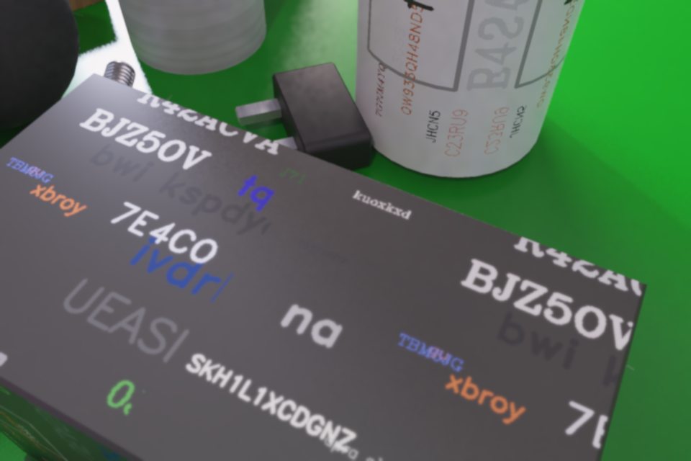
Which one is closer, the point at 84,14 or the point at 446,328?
the point at 446,328

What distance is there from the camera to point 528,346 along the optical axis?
9.7 centimetres

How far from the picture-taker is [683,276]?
0.668 feet

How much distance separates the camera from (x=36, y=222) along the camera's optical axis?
0.112m

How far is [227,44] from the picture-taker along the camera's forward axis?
0.259m

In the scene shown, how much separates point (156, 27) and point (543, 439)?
218mm

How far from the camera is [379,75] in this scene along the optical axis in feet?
0.671

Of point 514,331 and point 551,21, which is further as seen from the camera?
point 551,21

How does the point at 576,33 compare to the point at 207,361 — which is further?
the point at 576,33

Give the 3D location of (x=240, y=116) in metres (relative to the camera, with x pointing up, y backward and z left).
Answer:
(0.042, -0.233, 0.039)

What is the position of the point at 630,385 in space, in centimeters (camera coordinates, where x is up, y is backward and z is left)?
(-4.4, -18.0, -8.1)

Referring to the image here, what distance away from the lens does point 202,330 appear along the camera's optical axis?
0.099 meters

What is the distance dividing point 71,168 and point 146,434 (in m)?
0.056

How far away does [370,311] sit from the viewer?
3.98 inches

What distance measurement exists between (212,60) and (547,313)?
0.200 m

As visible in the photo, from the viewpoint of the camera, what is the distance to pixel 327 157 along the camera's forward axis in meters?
0.219

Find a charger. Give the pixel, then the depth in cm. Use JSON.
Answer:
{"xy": [315, 116], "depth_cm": 22.3}
